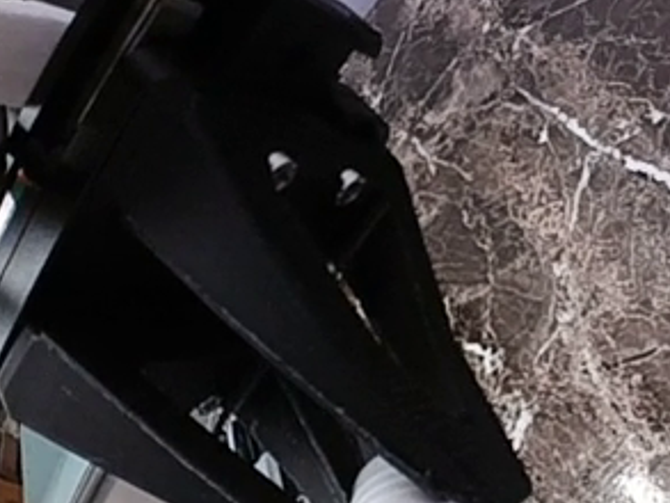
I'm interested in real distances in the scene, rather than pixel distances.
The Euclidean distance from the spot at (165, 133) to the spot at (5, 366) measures 0.052 m.
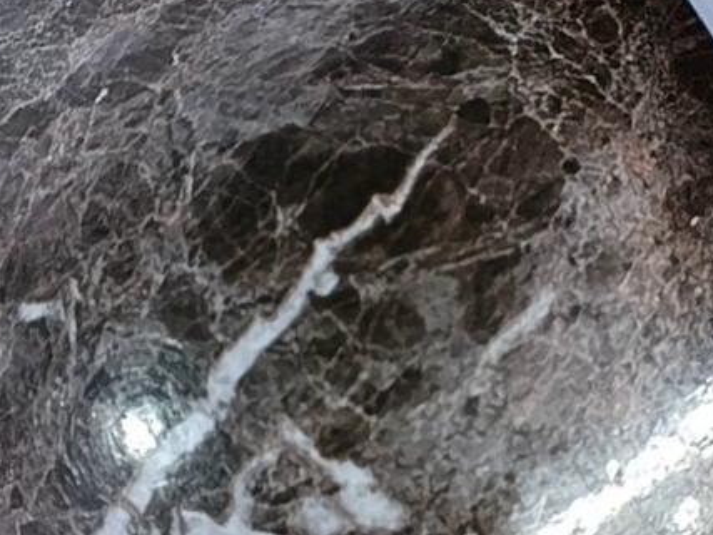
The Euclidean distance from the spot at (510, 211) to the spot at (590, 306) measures 0.023 m.
